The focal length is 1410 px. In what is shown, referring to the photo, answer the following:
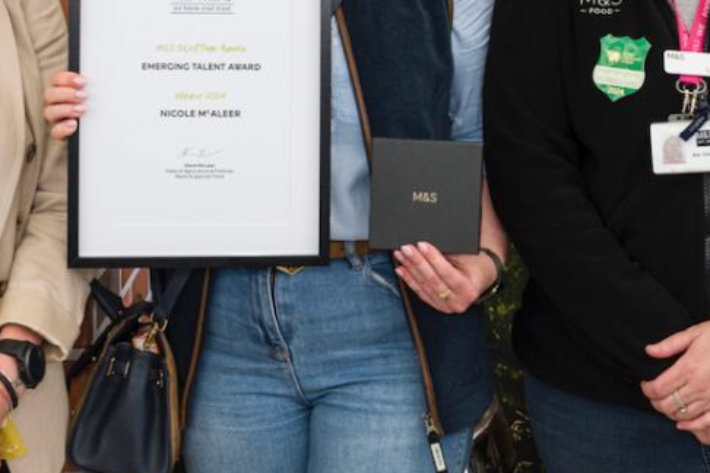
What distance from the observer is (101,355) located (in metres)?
2.20

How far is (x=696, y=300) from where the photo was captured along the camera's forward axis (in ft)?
6.60

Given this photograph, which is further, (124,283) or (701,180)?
(124,283)

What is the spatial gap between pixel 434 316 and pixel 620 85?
1.43 ft

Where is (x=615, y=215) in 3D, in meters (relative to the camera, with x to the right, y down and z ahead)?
(0.38, -0.03, 2.04)

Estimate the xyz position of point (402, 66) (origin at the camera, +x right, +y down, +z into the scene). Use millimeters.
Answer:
(70, -252, 2087)

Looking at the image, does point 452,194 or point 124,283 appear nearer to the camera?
point 452,194

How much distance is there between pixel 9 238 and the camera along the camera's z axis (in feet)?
7.08

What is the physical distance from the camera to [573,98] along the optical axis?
6.79 feet

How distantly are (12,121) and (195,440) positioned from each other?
0.54 m

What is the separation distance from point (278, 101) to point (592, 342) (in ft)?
1.92

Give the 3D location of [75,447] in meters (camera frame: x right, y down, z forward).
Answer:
(-0.41, 0.31, 2.19)

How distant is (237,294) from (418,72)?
42cm

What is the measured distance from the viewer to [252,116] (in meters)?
2.09

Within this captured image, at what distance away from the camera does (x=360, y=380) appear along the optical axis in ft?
6.86

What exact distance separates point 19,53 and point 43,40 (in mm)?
57

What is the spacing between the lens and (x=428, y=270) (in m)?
2.02

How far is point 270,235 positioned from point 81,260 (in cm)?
28

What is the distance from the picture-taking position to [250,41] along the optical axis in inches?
81.9

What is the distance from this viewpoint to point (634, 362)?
2.01 metres
